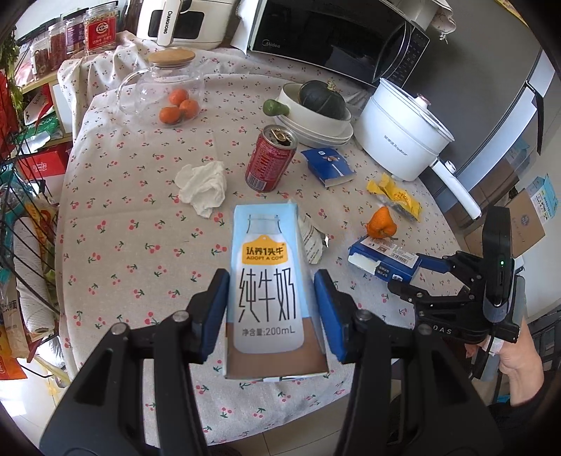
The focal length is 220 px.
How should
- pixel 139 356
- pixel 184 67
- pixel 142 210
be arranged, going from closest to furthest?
1. pixel 139 356
2. pixel 142 210
3. pixel 184 67

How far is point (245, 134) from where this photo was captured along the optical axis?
0.371 m

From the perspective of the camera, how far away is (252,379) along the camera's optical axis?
0.242ft

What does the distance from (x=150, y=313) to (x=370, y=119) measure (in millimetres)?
538

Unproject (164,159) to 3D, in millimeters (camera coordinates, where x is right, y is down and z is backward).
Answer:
(-162, -93, -290)

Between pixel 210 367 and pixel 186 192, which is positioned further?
pixel 186 192

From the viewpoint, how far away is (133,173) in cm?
25.9

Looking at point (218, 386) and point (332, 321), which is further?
point (218, 386)

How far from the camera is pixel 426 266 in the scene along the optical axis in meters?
0.229

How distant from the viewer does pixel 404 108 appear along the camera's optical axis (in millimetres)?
336

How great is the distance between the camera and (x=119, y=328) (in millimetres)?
62

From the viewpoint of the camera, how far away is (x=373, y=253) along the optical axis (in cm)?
24.8

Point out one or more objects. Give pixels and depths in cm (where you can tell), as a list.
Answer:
- microwave (333, 39)
- blue milk carton (268, 281): 10.7 cm

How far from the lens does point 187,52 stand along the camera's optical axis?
27.3cm

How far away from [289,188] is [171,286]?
22.0 cm

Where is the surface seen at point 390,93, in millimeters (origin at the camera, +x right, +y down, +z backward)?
(255, -272, -348)

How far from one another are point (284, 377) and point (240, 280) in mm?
54

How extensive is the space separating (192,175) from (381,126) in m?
0.397
